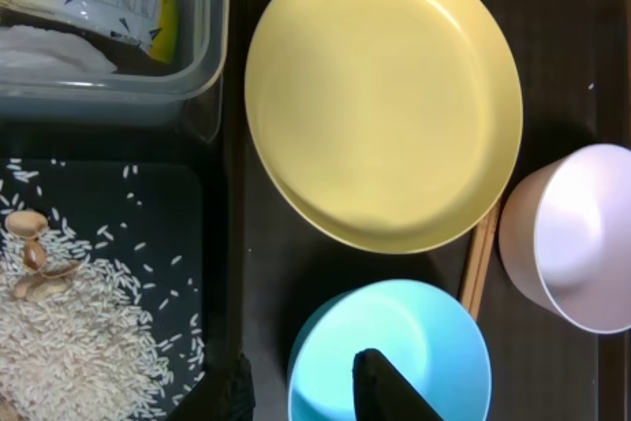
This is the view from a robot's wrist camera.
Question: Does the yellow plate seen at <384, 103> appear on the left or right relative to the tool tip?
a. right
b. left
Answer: a.

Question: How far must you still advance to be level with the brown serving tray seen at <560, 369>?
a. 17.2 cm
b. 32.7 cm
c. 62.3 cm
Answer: a.

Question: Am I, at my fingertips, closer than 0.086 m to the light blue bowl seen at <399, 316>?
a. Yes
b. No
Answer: b.

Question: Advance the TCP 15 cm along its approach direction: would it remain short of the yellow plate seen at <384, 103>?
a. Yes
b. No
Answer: a.

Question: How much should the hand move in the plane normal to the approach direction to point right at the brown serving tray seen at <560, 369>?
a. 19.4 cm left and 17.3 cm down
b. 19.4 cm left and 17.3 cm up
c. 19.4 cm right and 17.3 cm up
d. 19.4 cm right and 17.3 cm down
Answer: d.

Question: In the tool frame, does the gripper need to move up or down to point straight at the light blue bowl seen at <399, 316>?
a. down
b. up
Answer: a.

